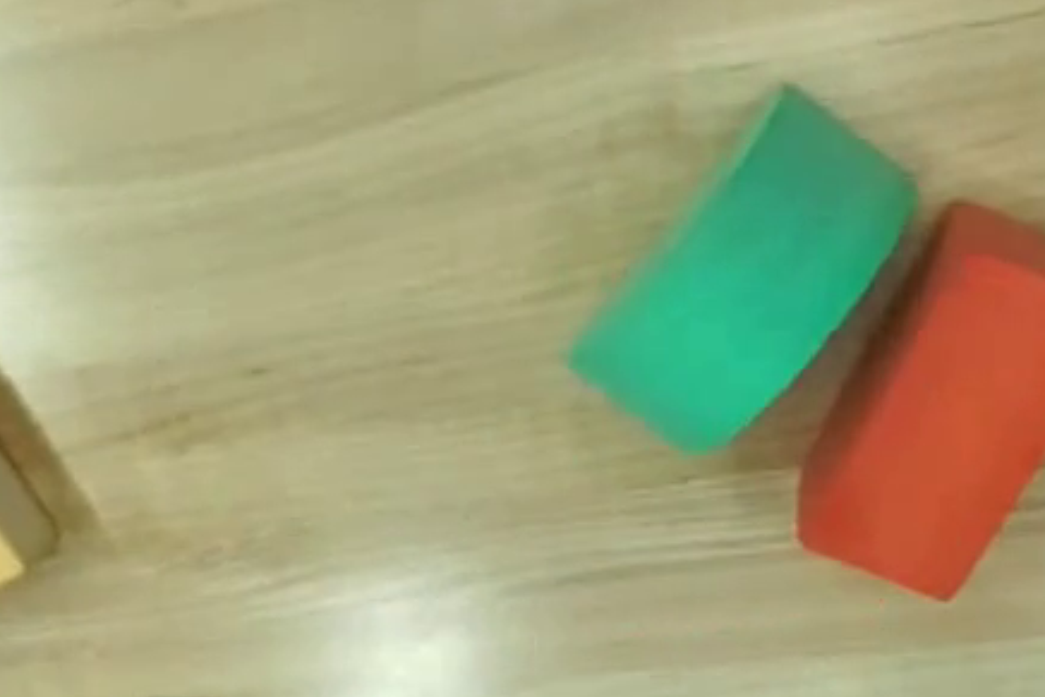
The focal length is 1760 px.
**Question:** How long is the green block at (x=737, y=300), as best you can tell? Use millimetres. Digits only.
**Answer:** 75

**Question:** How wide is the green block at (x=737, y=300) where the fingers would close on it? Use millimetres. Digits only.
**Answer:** 39

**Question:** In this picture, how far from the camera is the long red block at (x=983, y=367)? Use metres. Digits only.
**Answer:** 0.36

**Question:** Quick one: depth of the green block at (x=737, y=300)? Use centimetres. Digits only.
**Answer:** 37

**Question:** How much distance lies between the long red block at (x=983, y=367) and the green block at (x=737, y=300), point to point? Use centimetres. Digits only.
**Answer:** 5

